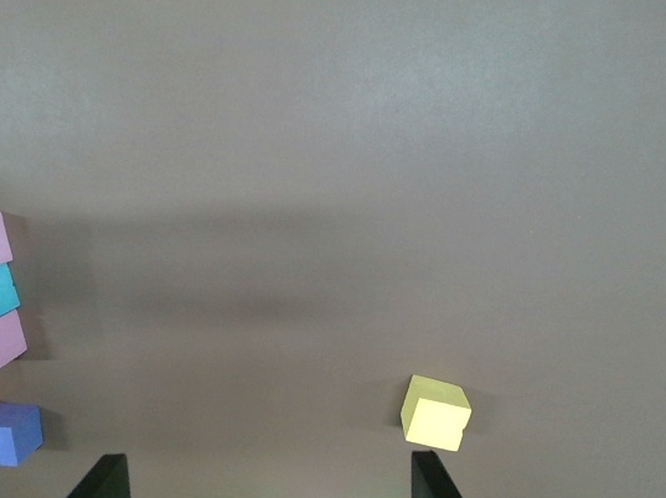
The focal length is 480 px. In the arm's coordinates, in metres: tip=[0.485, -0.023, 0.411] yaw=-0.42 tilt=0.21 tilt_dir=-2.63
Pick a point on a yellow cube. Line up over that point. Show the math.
Yellow cube: at (437, 408)
Going straight down, the gripper lands at: (333, 238)
Offset right in the picture ≈ 0.122 m
Offset up in the picture ≈ -0.185 m
Picture right, in the arm's axes = (cos(yaw), sin(yaw)) = (cos(-0.42), sin(-0.42)) = (0.913, -0.408)
Picture up, in the arm's axes = (-sin(yaw), cos(yaw)) = (0.408, 0.913)
Move = offset right × picture right + offset up × picture up = 0.122 × (0.913, -0.408) + (-0.185) × (0.408, 0.913) = (0.036, -0.219) m
Target = tip + move = (0.485, -0.023) + (0.036, -0.219) = (0.521, -0.242) m
Distance to move = √(0.036² + (-0.219)²) = 0.222 m
Already lined up (within 0.02 m)? 0.222 ≥ 0.02, so no
